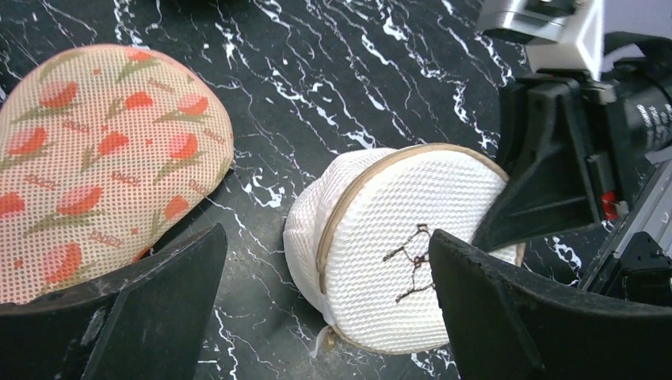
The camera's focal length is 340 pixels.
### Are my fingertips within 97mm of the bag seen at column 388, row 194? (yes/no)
Yes.

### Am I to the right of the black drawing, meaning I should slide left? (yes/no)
No.

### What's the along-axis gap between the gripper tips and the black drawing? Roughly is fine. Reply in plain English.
29mm ahead.

